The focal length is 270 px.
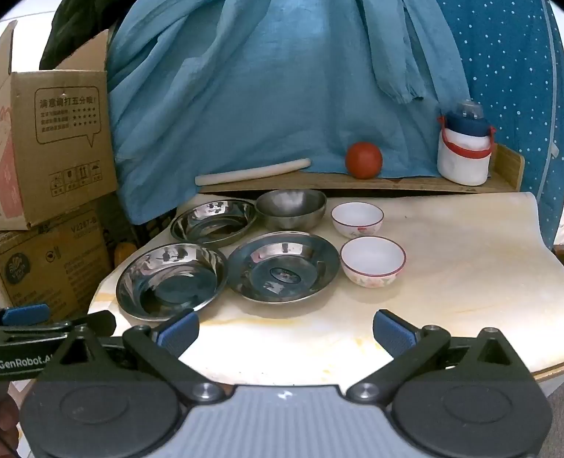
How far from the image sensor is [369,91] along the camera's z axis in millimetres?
424

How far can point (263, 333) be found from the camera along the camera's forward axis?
11.19 inches

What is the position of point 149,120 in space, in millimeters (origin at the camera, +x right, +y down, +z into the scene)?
(-185, -154, 333)

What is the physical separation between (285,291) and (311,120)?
0.34m

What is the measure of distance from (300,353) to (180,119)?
37.4 cm

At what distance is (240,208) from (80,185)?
28.8cm

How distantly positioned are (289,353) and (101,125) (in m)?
0.39

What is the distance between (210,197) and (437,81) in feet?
1.67

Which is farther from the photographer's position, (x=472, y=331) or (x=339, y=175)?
(x=339, y=175)

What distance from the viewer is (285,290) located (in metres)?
0.35

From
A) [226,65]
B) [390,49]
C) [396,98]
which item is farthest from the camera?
[226,65]

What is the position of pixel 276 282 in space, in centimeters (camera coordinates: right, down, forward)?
(-0.8, 7.2, 36.4)

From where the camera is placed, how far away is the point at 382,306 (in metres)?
0.30

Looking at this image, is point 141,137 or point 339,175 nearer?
point 141,137

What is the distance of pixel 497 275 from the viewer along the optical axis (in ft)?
1.00

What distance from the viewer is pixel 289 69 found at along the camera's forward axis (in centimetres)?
46.0

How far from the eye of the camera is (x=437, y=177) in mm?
458

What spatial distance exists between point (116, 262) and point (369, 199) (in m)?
0.47

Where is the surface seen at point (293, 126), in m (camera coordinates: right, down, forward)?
(0.022, -0.204, 0.515)

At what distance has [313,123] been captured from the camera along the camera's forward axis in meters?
0.51

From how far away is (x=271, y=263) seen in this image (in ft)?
1.31

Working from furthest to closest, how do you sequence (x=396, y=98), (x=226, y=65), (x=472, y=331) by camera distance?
(x=226, y=65) → (x=396, y=98) → (x=472, y=331)

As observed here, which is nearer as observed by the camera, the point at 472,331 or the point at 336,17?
the point at 472,331
